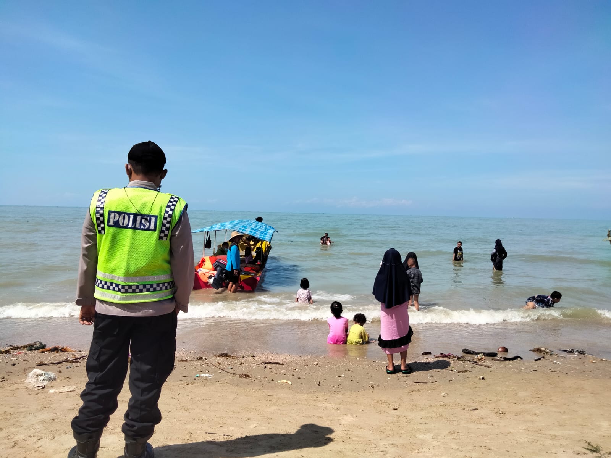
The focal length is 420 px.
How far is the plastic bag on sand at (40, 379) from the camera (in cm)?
495.7
